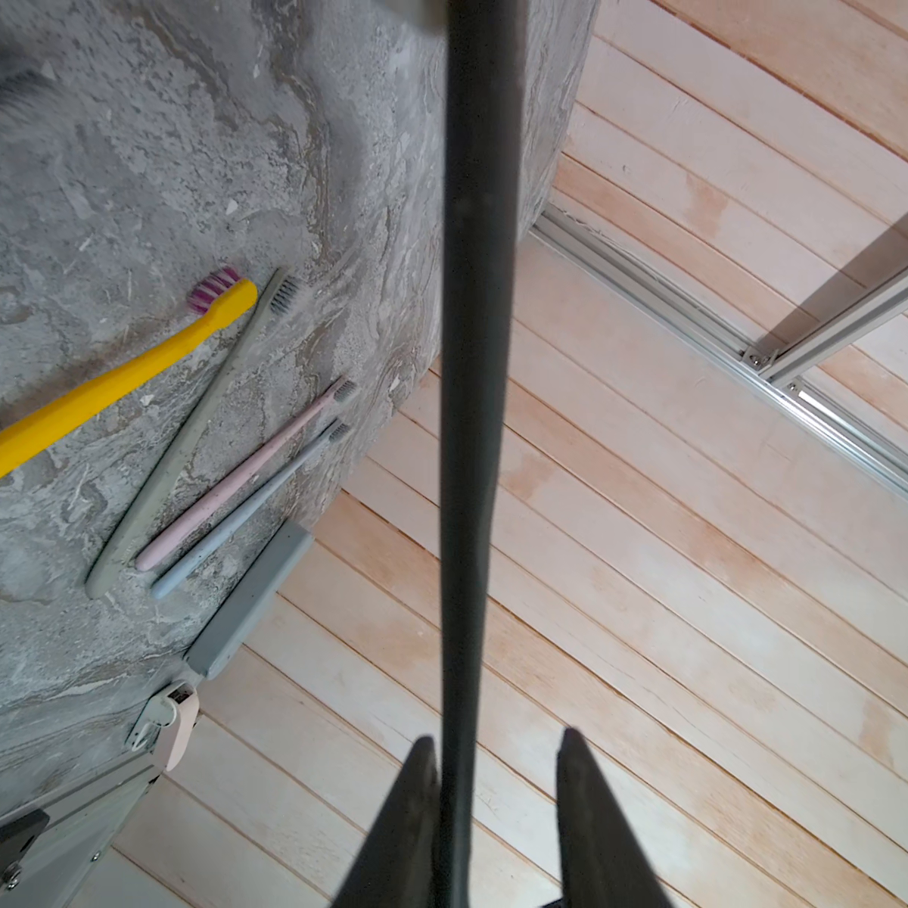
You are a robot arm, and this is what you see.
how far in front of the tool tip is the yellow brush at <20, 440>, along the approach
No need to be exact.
~9 cm

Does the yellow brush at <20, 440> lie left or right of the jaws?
Left

